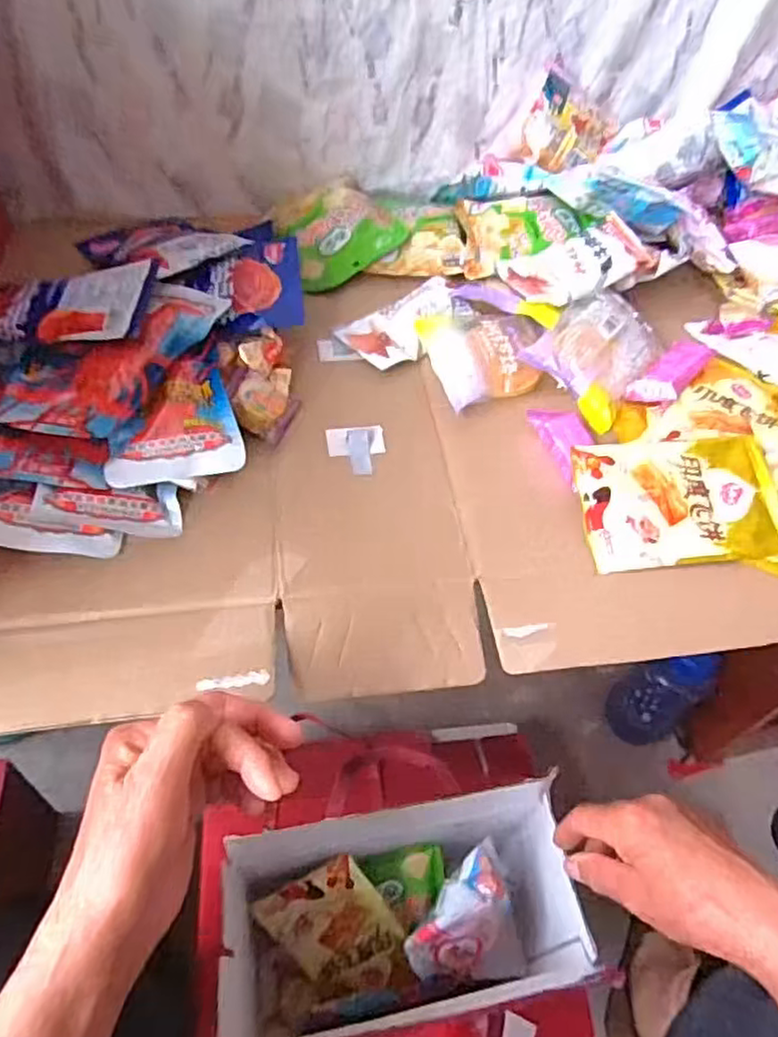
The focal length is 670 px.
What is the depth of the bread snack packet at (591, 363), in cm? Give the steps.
Edges: (526, 347), (609, 431)
True size: about 10.5 cm
Apparent size = sqrt((609 - 526)^2 + (431 - 347)^2) = 118 px
Distance from the camera = focal length * true size / apparent size = 670 * 10.5 / 118 = 59.6 cm
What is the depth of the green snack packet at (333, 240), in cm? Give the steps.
Edges: (301, 276), (409, 229)
True size: about 12.3 cm
Apparent size = sqrt((409 - 301)^2 + (276 - 229)^2) = 118 px
Distance from the camera = focal length * true size / apparent size = 670 * 12.3 / 118 = 69.8 cm
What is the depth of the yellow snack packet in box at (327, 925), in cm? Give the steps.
Edges: (282, 952), (382, 895)
True size: about 10.0 cm
Apparent size = sqrt((382 - 282)^2 + (952 - 895)^2) = 115 px
Distance from the camera = focal length * true size / apparent size = 670 * 10.0 / 115 = 58.3 cm
